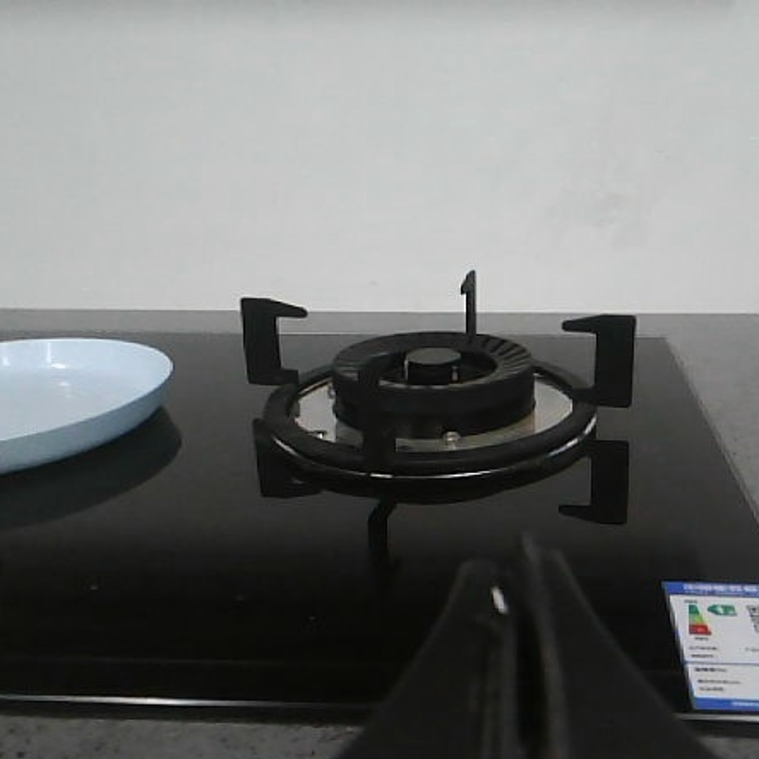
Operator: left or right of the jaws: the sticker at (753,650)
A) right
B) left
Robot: A
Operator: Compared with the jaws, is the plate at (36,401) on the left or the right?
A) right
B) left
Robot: B
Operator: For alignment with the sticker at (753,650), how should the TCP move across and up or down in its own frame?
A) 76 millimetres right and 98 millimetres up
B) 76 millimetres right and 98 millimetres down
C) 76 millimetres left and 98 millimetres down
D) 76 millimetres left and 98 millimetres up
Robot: B
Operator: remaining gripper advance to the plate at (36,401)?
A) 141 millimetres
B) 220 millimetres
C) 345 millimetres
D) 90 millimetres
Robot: C
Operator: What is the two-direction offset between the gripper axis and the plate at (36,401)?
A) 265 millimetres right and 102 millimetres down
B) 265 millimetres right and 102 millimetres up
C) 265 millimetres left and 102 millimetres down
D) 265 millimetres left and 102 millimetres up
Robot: C
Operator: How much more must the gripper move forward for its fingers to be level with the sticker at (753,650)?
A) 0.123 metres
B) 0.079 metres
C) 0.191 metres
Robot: A
